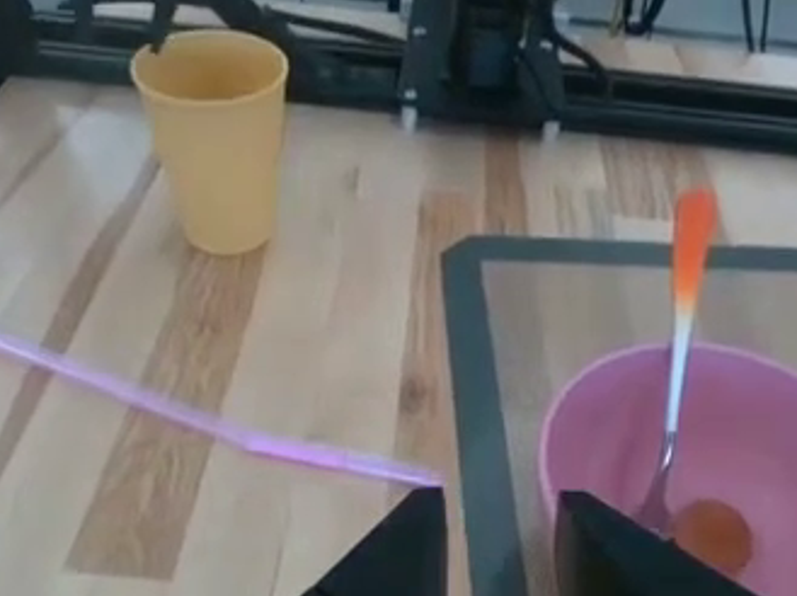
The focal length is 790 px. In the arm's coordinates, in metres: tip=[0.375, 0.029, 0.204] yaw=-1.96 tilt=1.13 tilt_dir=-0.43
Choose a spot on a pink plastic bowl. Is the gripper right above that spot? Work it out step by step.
Pink plastic bowl: pixel (783, 454)
Going straight down, the gripper lands: below the picture
Offset right in the picture ≈ 0.164 m
Offset up in the picture ≈ 0.160 m
Picture right, in the arm's axes = (cos(yaw), sin(yaw)) = (cos(-1.96), sin(-1.96)) = (-0.379, -0.925)
Picture up, in the arm's axes = (-sin(yaw), cos(yaw)) = (0.925, -0.379)
Move = offset right × picture right + offset up × picture up = 0.164 × (-0.379, -0.925) + 0.160 × (0.925, -0.379) = (0.086, -0.212) m
Target = tip + move = (0.375, 0.029) + (0.086, -0.212) = (0.461, -0.183) m
Distance to move = √(0.086² + (-0.212)²) = 0.229 m
Lined up (within 0.02 m)? 0.229 ≥ 0.02, so no
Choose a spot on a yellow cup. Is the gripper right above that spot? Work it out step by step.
Yellow cup: pixel (214, 76)
Going straight down, the gripper lands: below the picture
Offset right in the picture ≈ -0.122 m
Offset up in the picture ≈ 0.372 m
Picture right, in the arm's axes = (cos(yaw), sin(yaw)) = (cos(-1.96), sin(-1.96)) = (-0.379, -0.925)
Picture up, in the arm's axes = (-sin(yaw), cos(yaw)) = (0.925, -0.379)
Move = offset right × picture right + offset up × picture up = -0.122 × (-0.379, -0.925) + 0.372 × (0.925, -0.379) = (0.390, -0.028) m
Target = tip + move = (0.375, 0.029) + (0.390, -0.028) = (0.765, 0.001) m
Distance to move = √(0.390² + (-0.028)²) = 0.391 m
Lined up (within 0.02 m)? 0.391 ≥ 0.02, so no
